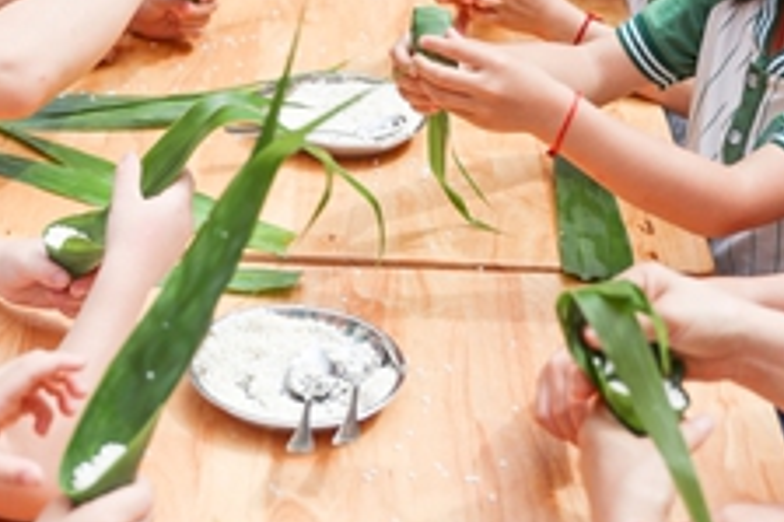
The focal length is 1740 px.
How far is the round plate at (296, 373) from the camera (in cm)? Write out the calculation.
Edges: (195, 355), (400, 386)
Real span across the line of sight: about 18.7 cm
Span in pixels = sqrt((400 - 195)^2 + (386 - 355)^2) = 207 px
Depth = focal length * real span / span in pixels = 1740 * 18.7 / 207 = 157.2 cm
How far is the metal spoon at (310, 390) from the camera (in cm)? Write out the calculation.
Edges: (309, 349), (309, 451)
Real span across the line of sight: about 9.0 cm
Span in pixels = 451 - 349 = 102 px
Depth = focal length * real span / span in pixels = 1740 * 9.0 / 102 = 153.5 cm
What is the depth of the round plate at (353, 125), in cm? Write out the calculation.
Edges: (284, 104), (419, 130)
Real span across the line of sight: about 15.9 cm
Span in pixels = sqrt((419 - 284)^2 + (130 - 104)^2) = 137 px
Depth = focal length * real span / span in pixels = 1740 * 15.9 / 137 = 201.9 cm
